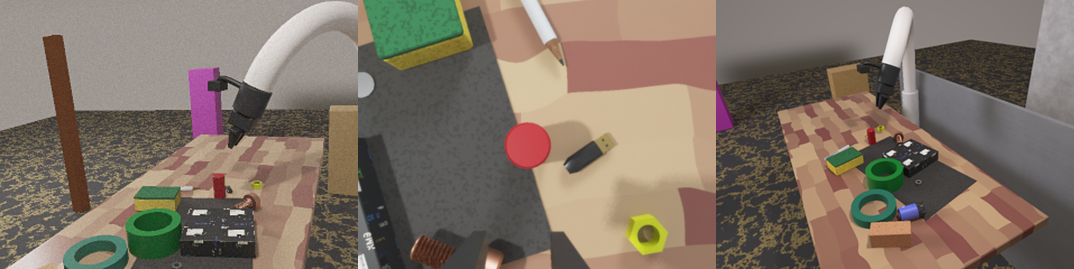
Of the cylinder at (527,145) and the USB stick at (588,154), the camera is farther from the USB stick.
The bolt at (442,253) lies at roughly 23.7 cm from the camera.
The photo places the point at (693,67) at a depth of 26.7 cm.
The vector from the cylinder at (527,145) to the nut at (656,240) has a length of 13.1 cm.
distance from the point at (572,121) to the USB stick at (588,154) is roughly 3.0 cm
